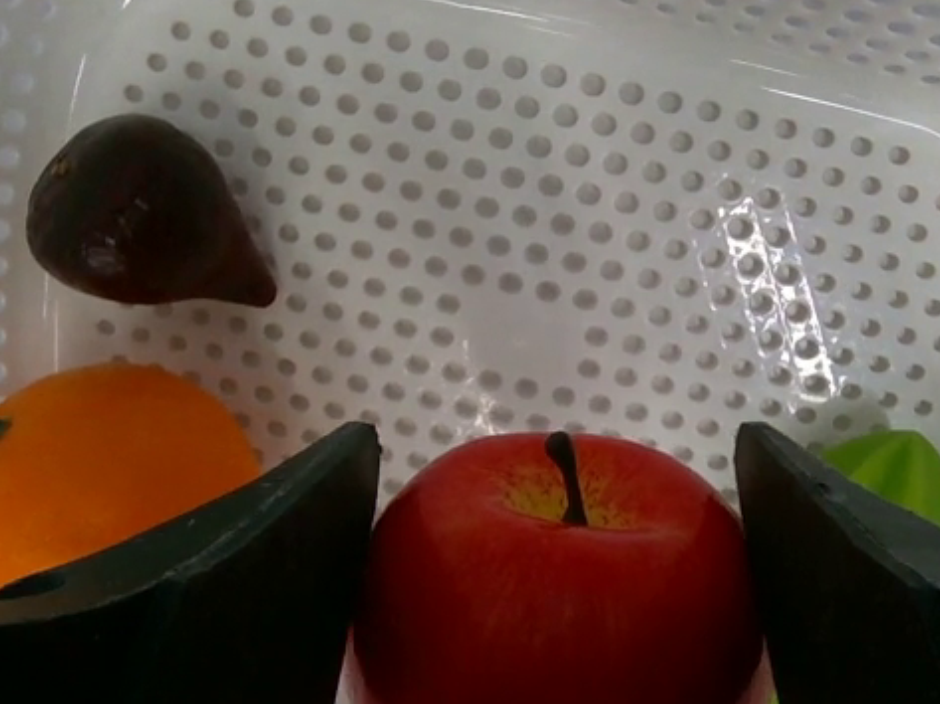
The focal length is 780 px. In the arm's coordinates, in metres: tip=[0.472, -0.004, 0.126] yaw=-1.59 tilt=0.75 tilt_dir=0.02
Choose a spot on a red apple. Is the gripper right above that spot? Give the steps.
Red apple: at (557, 623)
Spot straight below the gripper: (556, 436)
Gap right in the image ≈ 0.003 m
Gap up in the image ≈ -0.011 m
Image right, in the arm's axes = (cos(yaw), sin(yaw)) = (cos(-1.59), sin(-1.59)) = (-0.019, -1.000)
Image up, in the arm's axes = (-sin(yaw), cos(yaw)) = (1.000, -0.019)
Move = gap right × image right + gap up × image up = 0.003 × (-0.019, -1.000) + (-0.011) × (1.000, -0.019) = (-0.011, -0.003) m
Target = tip + move = (0.472, -0.004) + (-0.011, -0.003) = (0.461, -0.007) m
Length of the move = √((-0.011)² + (-0.003)²) = 0.011 m
Lined up (within 0.02 m)? 0.011 < 0.02, so yes
